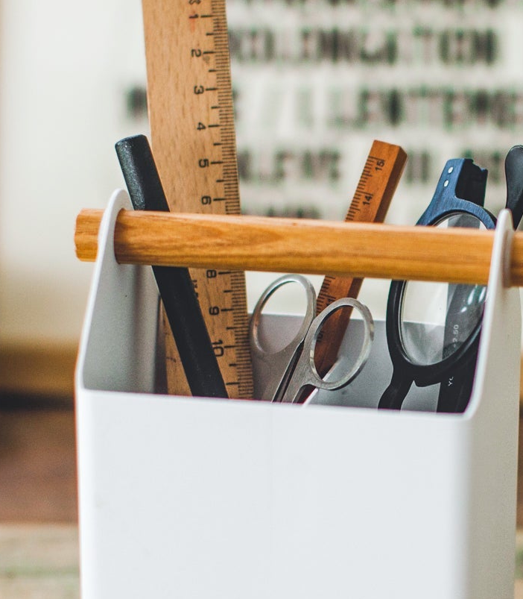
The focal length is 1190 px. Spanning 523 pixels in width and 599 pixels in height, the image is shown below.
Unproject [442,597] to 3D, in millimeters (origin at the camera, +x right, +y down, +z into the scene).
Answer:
(55, 91, 361)

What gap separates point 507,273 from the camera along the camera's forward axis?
379 millimetres

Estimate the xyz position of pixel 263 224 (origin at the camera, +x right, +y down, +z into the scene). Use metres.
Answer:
(0.00, -0.02, 0.39)

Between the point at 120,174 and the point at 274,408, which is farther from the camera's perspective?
the point at 120,174

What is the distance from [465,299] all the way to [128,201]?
12cm

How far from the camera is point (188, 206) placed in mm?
436

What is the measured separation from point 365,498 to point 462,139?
0.49 metres

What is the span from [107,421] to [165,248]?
6 cm

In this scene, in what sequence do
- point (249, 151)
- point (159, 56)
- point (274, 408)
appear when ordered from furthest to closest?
point (249, 151), point (159, 56), point (274, 408)

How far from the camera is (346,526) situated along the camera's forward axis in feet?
1.19

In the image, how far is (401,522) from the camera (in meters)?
0.36

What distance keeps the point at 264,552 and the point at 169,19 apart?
0.19 m

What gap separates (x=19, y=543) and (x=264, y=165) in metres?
0.33

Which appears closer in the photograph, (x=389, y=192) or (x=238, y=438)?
(x=238, y=438)

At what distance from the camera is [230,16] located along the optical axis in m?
0.81

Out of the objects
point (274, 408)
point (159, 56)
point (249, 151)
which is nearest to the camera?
point (274, 408)

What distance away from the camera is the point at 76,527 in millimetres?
623

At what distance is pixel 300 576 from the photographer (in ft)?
1.21

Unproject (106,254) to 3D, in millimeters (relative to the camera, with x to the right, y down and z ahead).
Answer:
(-51, -15, 395)

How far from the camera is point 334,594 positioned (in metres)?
0.37

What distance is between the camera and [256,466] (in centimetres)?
36

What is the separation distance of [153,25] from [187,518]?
0.57 ft
